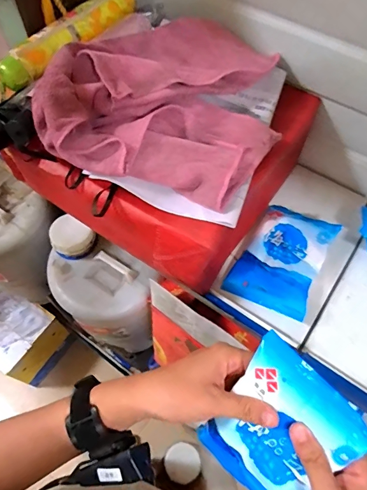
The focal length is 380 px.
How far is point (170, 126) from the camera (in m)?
0.45
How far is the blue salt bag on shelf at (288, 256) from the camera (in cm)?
56.8
